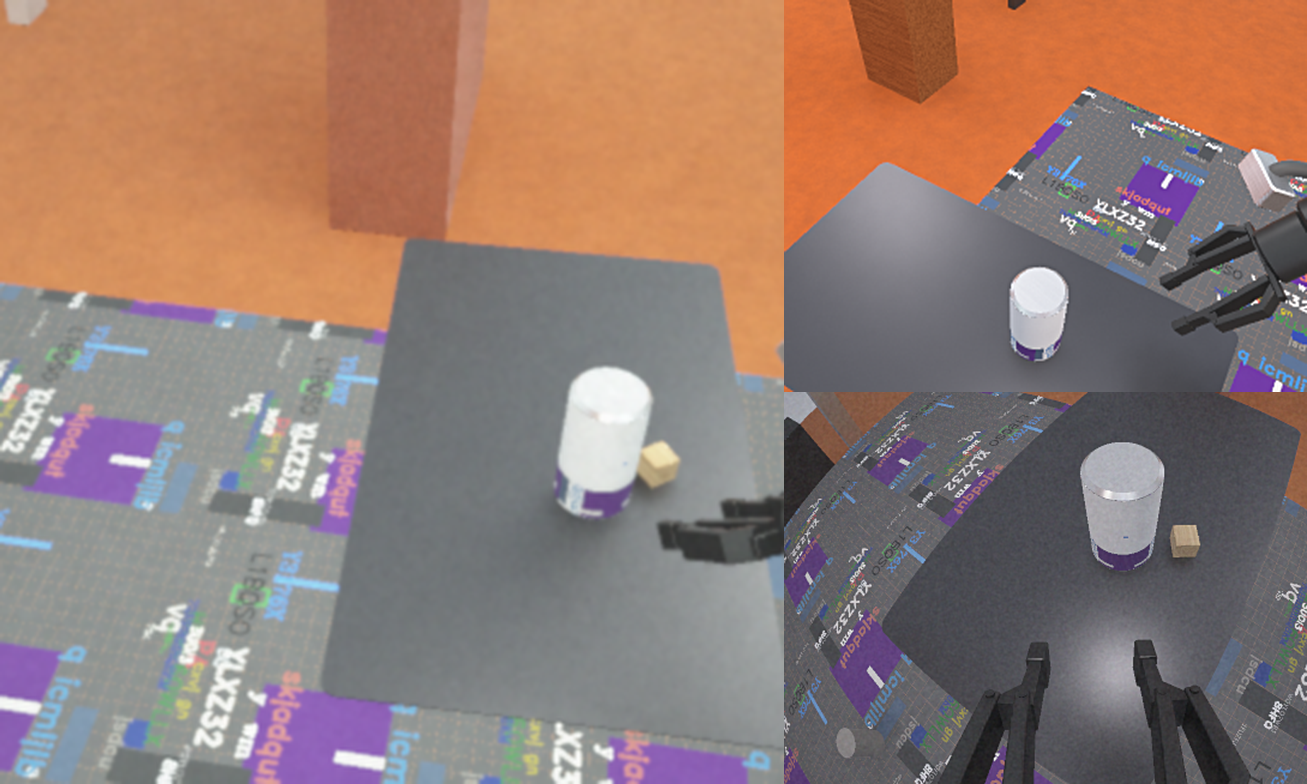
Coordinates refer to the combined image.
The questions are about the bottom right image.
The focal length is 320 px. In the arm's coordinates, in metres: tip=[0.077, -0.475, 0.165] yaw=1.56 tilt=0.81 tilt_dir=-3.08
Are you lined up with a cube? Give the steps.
Cube: pixel (1184, 541)
Where the gripper would land, going straight down: (1102, 682)
Offset right in the picture ≈ 0.090 m
Offset up in the picture ≈ 0.133 m
Picture right, in the arm's axes = (cos(yaw), sin(yaw)) = (cos(1.56), sin(1.56)) = (0.011, 1.000)
Picture up, in the arm's axes = (-sin(yaw), cos(yaw)) = (-1.000, 0.011)
Move = offset right × picture right + offset up × picture up = 0.090 × (0.011, 1.000) + 0.133 × (-1.000, 0.011) = (-0.132, 0.091) m
New position = tip + move = (0.077, -0.475) + (-0.132, 0.091) = (-0.055, -0.384) m
Distance to move = √((-0.132)² + 0.091²) = 0.160 m
Lined up (within 0.02 m)? 0.160 ≥ 0.02, so no
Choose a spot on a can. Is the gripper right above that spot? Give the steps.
Can: pixel (1122, 502)
Where the gripper would land, going straight down: (1102, 682)
Offset right in the picture ≈ 0.026 m
Offset up in the picture ≈ 0.112 m
Picture right, in the arm's axes = (cos(yaw), sin(yaw)) = (cos(1.56), sin(1.56)) = (0.011, 1.000)
Picture up, in the arm's axes = (-sin(yaw), cos(yaw)) = (-1.000, 0.011)
Move = offset right × picture right + offset up × picture up = 0.026 × (0.011, 1.000) + 0.112 × (-1.000, 0.011) = (-0.112, 0.027) m
New position = tip + move = (0.077, -0.475) + (-0.112, 0.027) = (-0.035, -0.448) m
Distance to move = √((-0.112)² + 0.027²) = 0.115 m
Lined up (within 0.02 m)? 0.115 ≥ 0.02, so no
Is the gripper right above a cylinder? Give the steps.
Cylinder: pixel (860, 743)
Where the gripper would land, going straight down: (1102, 682)
Offset right in the picture ≈ -0.246 m
Offset up in the picture ≈ -0.076 m
Picture right, in the arm's axes = (cos(yaw), sin(yaw)) = (cos(1.56), sin(1.56)) = (0.011, 1.000)
Picture up, in the arm's axes = (-sin(yaw), cos(yaw)) = (-1.000, 0.011)
Move = offset right × picture right + offset up × picture up = -0.246 × (0.011, 1.000) + (-0.076) × (-1.000, 0.011) = (0.073, -0.247) m
New position = tip + move = (0.077, -0.475) + (0.073, -0.247) = (0.150, -0.722) m
Distance to move = √(0.073² + (-0.247)²) = 0.258 m
Lined up (within 0.02 m)? 0.258 ≥ 0.02, so no
